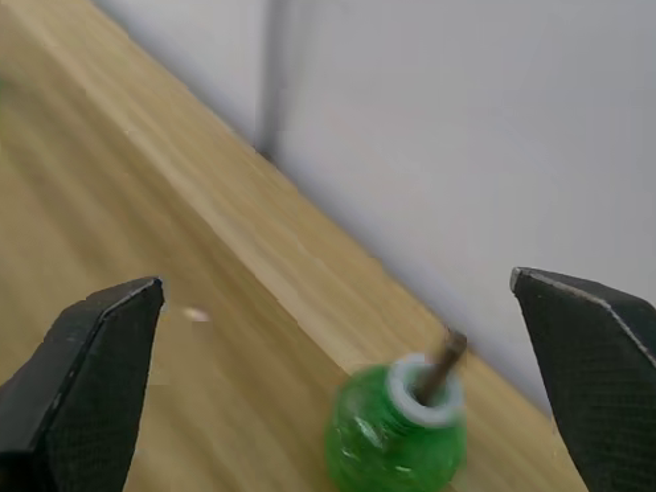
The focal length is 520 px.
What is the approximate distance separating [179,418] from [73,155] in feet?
0.470

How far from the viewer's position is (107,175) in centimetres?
23.7

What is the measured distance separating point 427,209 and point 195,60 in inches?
7.37

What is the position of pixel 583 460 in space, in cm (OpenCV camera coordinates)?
(3.9, 3.3, 8.0)

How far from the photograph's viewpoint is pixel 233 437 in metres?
0.170

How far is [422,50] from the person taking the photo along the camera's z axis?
202 millimetres

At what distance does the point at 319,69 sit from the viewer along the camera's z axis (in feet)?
0.812

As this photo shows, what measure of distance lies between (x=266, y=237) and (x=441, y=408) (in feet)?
0.385

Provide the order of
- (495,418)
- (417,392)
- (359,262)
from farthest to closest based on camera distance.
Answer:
(359,262) > (495,418) > (417,392)

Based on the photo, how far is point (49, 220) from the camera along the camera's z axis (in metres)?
0.211

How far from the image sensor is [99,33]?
321 millimetres

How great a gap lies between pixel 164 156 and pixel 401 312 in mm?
139

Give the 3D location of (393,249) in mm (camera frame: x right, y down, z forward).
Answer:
(32, 2, 259)

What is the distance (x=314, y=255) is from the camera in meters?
0.233

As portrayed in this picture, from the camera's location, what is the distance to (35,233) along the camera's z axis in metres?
0.204

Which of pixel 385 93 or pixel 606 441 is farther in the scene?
pixel 385 93

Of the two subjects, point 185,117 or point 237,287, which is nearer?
point 237,287

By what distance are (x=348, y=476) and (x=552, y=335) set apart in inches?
3.72

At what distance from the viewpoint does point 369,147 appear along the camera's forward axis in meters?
0.245

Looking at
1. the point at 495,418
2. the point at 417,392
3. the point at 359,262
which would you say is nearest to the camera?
the point at 417,392

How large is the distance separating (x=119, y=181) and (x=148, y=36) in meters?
0.169

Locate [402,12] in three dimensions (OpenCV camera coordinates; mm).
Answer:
(29, -92, 201)
